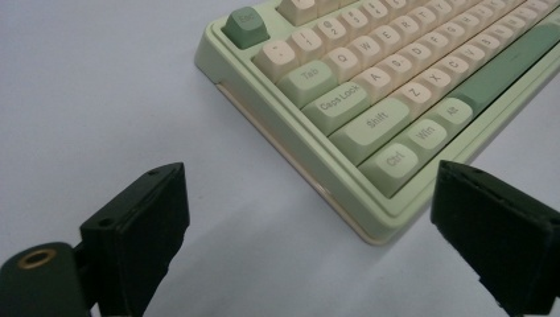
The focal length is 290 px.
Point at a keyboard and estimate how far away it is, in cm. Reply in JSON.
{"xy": [378, 85], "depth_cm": 14.2}
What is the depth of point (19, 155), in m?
0.137
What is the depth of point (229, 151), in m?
0.149
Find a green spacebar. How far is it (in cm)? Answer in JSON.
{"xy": [478, 90], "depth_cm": 15.0}
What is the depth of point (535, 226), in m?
0.059
